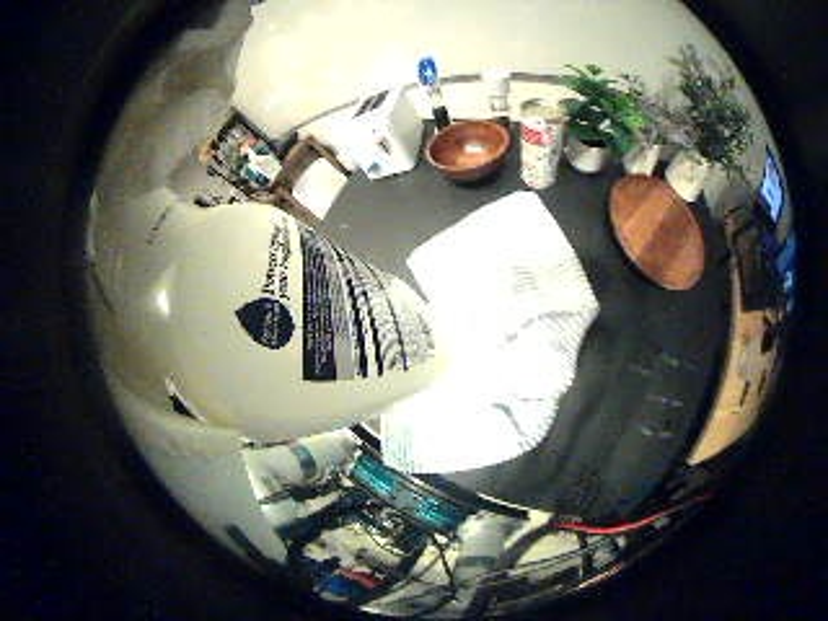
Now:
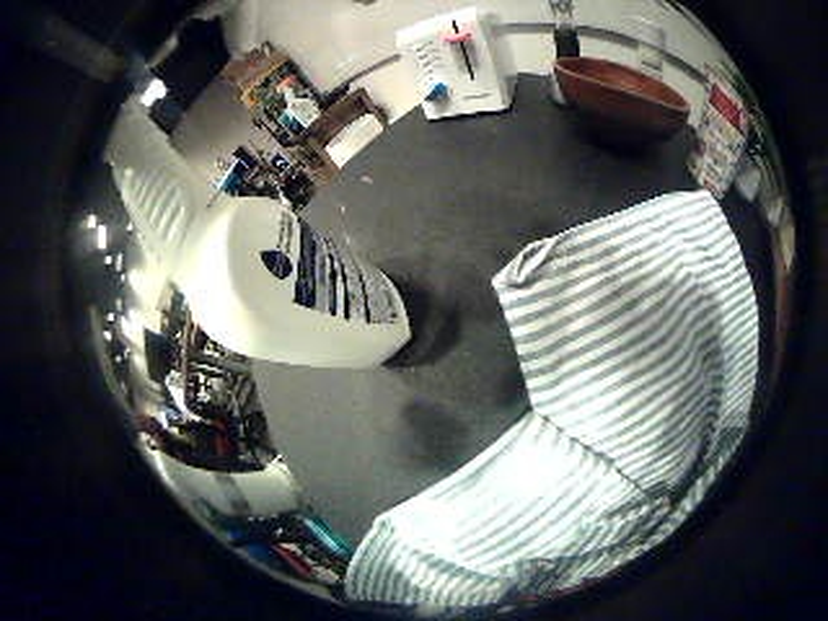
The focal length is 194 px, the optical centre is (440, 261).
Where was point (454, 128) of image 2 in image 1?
[387, 185]
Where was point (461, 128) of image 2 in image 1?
[391, 185]
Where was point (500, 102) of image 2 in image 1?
[408, 164]
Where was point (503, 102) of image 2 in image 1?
[410, 164]
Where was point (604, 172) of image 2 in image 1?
[459, 201]
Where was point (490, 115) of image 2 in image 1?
[404, 173]
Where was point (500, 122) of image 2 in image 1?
[411, 178]
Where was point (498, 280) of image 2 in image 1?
[409, 262]
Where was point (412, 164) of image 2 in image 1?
[369, 214]
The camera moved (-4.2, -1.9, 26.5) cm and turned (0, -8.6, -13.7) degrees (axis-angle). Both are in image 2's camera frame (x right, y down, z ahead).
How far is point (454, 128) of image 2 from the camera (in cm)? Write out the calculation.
In image 1: (387, 185)
Lens distortion: too large to triangulate
Estimated depth ≈ 29.5 cm
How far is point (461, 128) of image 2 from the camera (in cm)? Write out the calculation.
In image 1: (391, 185)
Lens distortion: too large to triangulate
Estimated depth ≈ 28.6 cm
